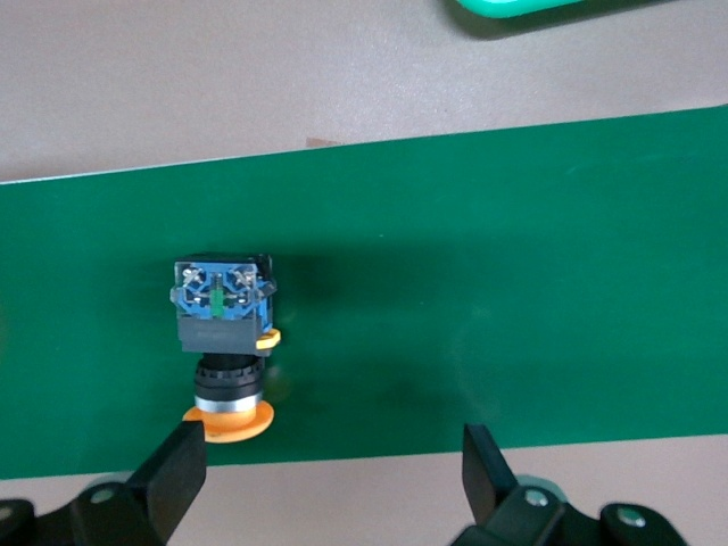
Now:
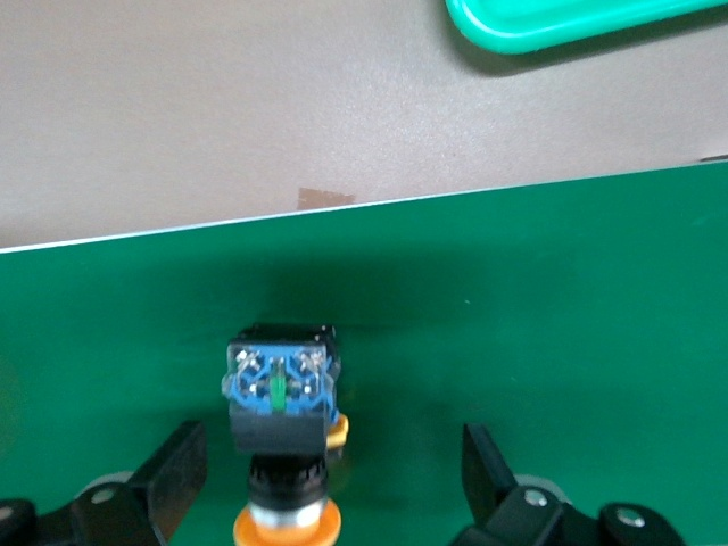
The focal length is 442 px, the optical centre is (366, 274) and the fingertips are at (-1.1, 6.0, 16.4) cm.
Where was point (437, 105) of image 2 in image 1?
[431, 64]
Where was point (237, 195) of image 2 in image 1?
[250, 142]
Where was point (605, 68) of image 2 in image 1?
[581, 34]
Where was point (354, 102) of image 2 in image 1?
[357, 60]
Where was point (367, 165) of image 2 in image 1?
[368, 118]
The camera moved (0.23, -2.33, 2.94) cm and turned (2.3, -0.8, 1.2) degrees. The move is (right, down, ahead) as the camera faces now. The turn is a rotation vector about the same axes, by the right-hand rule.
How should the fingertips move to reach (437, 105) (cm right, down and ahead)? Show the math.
In image 1: (431, 64)
Lens distortion: small
Corrected for the turn = (431, 64) rotated by (-2.3, 0.8, -1.2) degrees = (432, 84)
Shift in y = 84 - 105 = -21 px
Pixels from centre = 84 - 274 = -190 px
Depth = (focal length * move down - pixels from centre * move ahead) / shift = (442 * (-2.33) - (-190) * 2.94) / (-21) = (-1029.86 - (-558.6)) / (-21) = -471.26 / (-21) = 22.4 cm
Right of the camera = (x - centre x) * depth / focal length = (437 - 366) * 22.4 / 442 = 3.6 cm
Down from the camera = (y - centre y) * depth / focal length = (105 - 274) * 22.4 / 442 = -8.6 cm
Offset = (right, down, depth) - fingertips = (3.6, -8.6, 22.4) - (-1.1, 6.0, 16.4) = (4.7, -14.6, 6.0) cm
Between the fingers? no
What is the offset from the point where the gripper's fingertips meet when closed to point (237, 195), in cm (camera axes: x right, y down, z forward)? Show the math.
In image 1: (250, 142)
Lens distortion: small
Corrected for the turn = (250, 142) rotated by (-2.3, 0.8, -1.2) degrees = (255, 164)
Shift in y = 164 - 195 = -31 px
Pixels from centre = 164 - 274 = -110 px
Depth = (focal length * move down - pixels from centre * move ahead) / shift = (442 * (-2.33) - (-110) * 2.94) / (-31) = (-1029.86 - (-323.4)) / (-31) = -706.46 / (-31) = 22.8 cm
Right of the camera = (x - centre x) * depth / focal length = (237 - 366) * 22.8 / 442 = -6.7 cm
Down from the camera = (y - centre y) * depth / focal length = (195 - 274) * 22.8 / 442 = -4.1 cm
Offset = (right, down, depth) - fingertips = (-6.7, -4.1, 22.8) - (-1.1, 6.0, 16.4) = (-5.6, -10.1, 6.4) cm
Between the fingers? no
